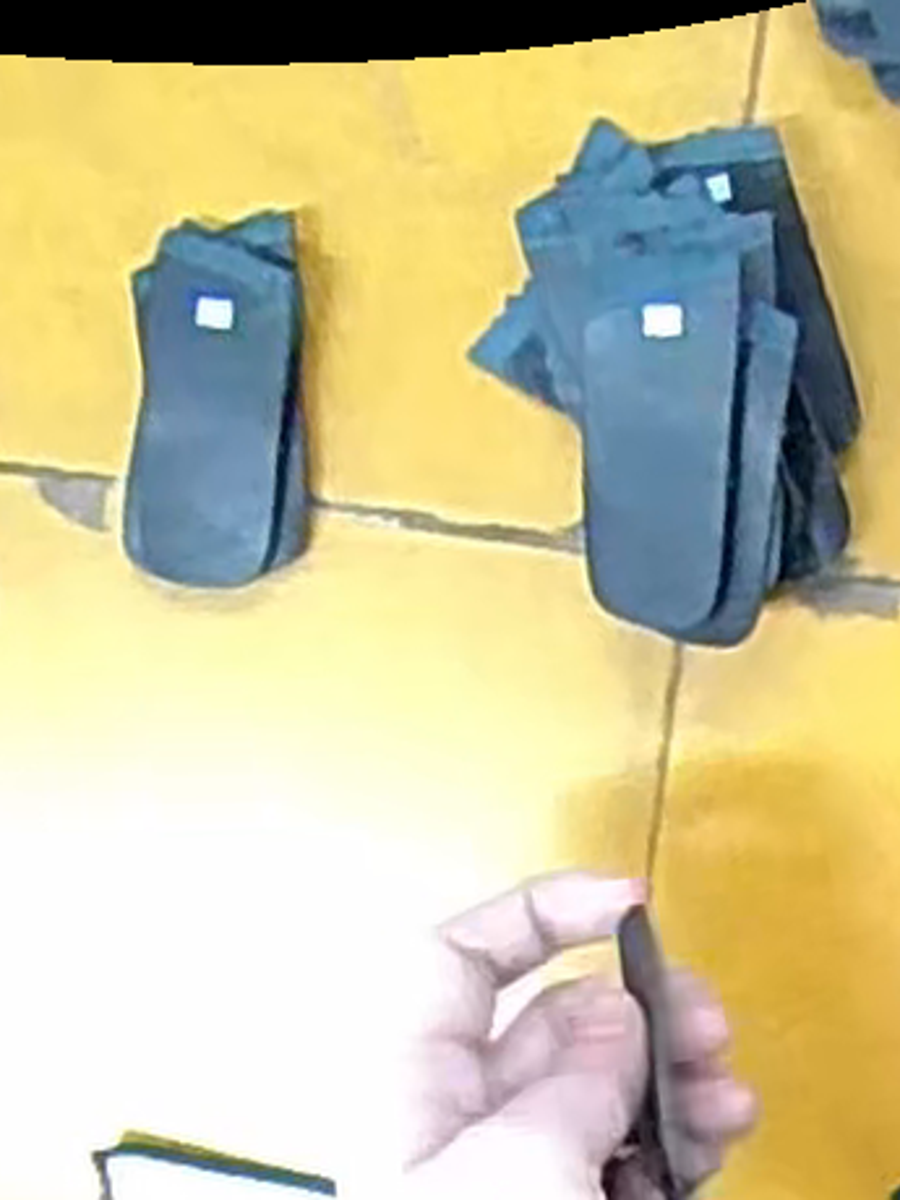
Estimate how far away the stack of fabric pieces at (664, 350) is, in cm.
40.4
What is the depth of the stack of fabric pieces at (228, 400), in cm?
42.8
